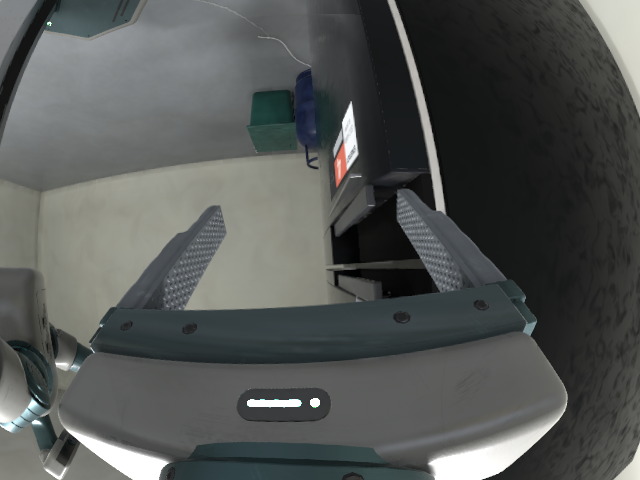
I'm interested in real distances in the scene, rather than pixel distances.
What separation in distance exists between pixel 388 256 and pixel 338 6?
359 mm

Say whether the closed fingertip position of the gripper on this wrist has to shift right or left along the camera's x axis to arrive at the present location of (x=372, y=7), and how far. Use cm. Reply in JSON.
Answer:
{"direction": "right", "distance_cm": 7.0}

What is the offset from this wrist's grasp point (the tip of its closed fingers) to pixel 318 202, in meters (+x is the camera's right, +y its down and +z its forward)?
(-0.007, -0.351, 2.633)

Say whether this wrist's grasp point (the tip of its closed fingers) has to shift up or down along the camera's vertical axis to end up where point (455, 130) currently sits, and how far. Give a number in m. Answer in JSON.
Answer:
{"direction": "up", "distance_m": 0.085}

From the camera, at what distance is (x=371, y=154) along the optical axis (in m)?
0.26

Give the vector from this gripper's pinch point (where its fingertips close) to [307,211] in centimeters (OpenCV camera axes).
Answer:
(-11.5, -26.0, 261.8)

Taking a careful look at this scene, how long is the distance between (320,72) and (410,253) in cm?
44.3

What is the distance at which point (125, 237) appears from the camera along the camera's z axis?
268.2cm

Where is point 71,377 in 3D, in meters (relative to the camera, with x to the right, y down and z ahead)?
(-3.227, 1.786, 2.447)

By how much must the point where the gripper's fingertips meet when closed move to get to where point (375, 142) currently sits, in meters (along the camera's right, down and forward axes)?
(0.060, -0.071, 0.049)

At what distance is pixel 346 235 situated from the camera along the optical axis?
542 mm

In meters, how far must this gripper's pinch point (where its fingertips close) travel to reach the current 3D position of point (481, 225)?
0.16

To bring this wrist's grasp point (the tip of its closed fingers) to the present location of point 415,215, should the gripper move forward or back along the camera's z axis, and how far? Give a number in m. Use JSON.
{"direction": "back", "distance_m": 0.046}

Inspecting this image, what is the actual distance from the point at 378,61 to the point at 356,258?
14.22 inches

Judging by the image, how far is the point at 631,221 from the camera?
0.26 m

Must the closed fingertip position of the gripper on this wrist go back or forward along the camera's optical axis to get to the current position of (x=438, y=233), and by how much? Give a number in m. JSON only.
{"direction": "back", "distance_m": 0.072}

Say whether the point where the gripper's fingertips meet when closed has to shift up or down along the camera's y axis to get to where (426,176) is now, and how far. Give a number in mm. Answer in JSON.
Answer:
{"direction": "up", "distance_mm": 36}

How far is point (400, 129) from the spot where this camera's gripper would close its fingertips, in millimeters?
119

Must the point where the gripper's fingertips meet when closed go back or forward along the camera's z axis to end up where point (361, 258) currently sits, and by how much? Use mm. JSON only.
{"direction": "forward", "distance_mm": 318}

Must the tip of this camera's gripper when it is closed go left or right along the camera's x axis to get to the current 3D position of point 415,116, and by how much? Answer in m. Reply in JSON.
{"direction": "right", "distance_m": 0.098}
